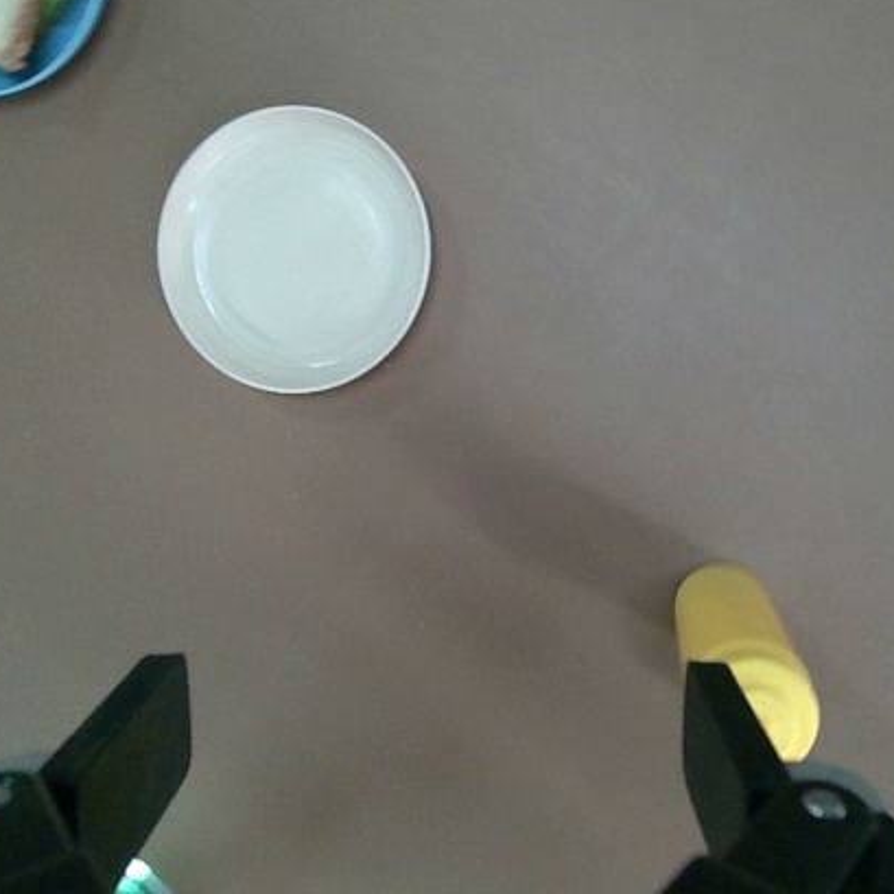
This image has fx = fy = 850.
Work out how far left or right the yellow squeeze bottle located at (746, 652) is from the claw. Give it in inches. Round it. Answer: Around 5 in to the right.
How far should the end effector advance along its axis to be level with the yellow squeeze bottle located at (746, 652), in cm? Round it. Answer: The yellow squeeze bottle located at (746, 652) is 25 cm ahead.
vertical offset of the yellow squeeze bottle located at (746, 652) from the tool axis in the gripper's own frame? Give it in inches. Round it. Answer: The up/down move of the end effector in its own frame that lines it up with the yellow squeeze bottle located at (746, 652) is 4 in down.
